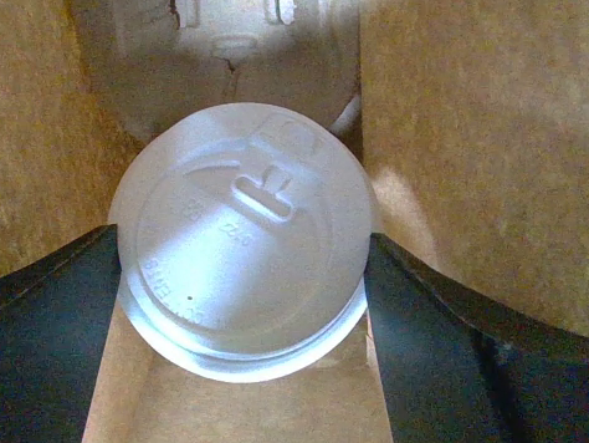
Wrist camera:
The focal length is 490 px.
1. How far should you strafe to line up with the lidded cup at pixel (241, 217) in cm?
0.1 right
